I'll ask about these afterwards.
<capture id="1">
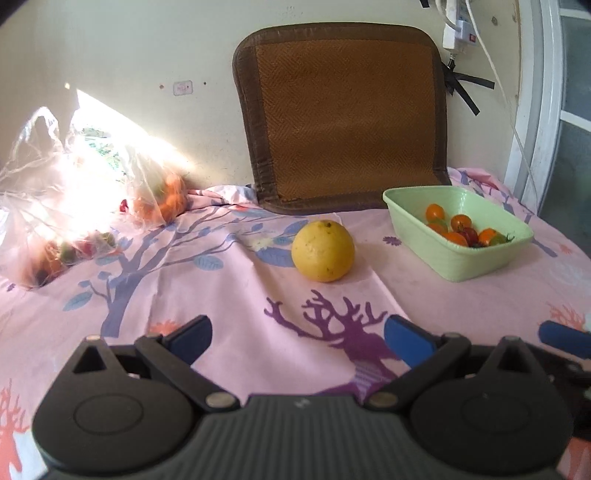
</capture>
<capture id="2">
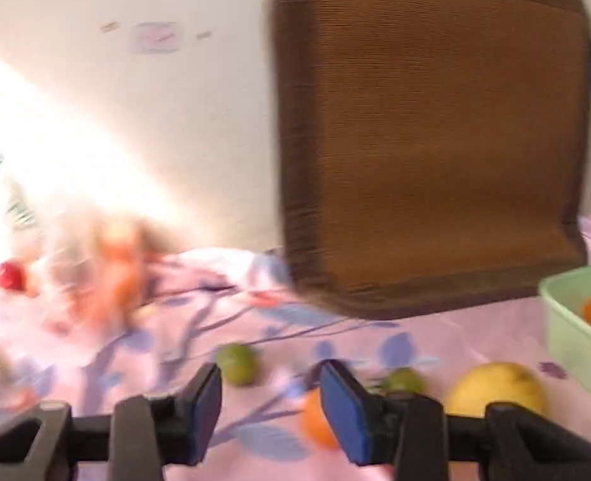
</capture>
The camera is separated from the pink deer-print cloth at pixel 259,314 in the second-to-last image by 9 in.
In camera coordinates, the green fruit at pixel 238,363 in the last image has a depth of 11 in.
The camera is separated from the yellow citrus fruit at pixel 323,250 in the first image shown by 10 in.
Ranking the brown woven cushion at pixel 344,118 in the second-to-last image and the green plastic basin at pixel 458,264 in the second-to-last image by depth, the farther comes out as the brown woven cushion.
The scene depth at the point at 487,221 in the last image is 19 in.
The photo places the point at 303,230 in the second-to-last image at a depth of 11 in.
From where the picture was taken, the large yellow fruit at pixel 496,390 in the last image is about 9 in away.
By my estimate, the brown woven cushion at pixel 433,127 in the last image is 17 in from the camera.
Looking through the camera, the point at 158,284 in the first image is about 11 in away.
